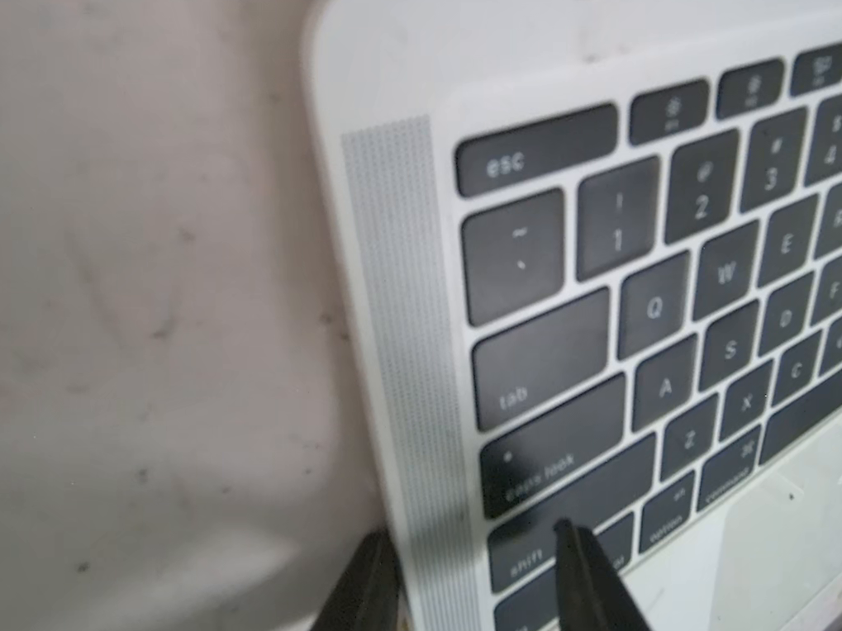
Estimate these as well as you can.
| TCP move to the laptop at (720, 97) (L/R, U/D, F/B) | 3.8 cm to the right, 6.8 cm up, 2.5 cm forward |
